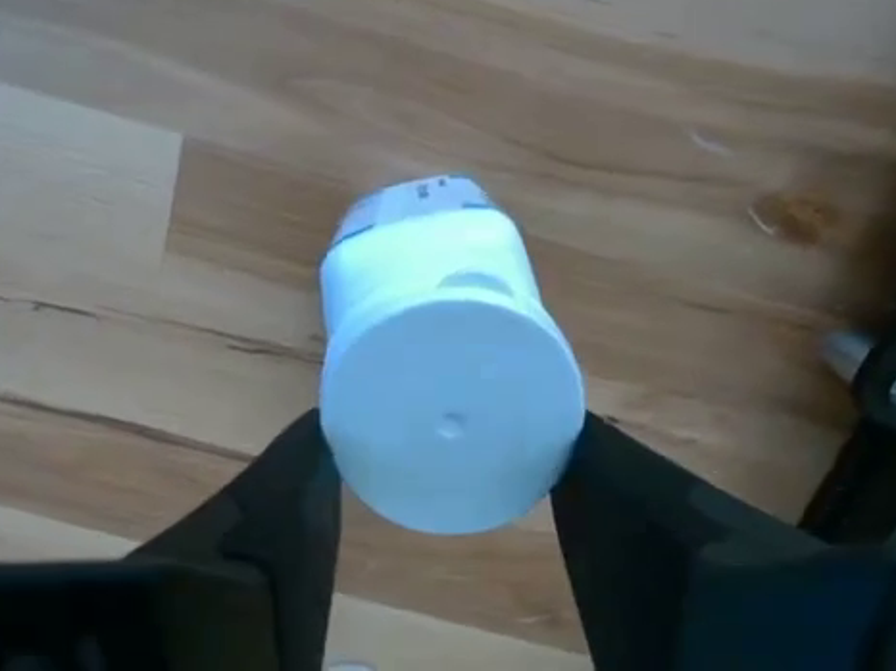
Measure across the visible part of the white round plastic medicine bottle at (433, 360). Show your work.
Real size ≈ 3.6 cm
Endpoints: (320, 404), (550, 315)
Size in the image = √((550 − 320)² + (404 − 315)²) = 247 px
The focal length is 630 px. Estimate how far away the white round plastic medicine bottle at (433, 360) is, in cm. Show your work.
Distance = focal length × real size ÷ size in the image = 630 × 3.6 ÷ 247 = 9.2 cm
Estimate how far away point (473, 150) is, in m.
0.160
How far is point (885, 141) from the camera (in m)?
0.154
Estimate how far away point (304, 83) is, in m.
0.157
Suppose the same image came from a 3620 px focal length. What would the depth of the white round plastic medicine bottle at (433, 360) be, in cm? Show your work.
Distance = focal length × real size ÷ size in the image = 3620 × 3.6 ÷ 247 = 52.8 cm
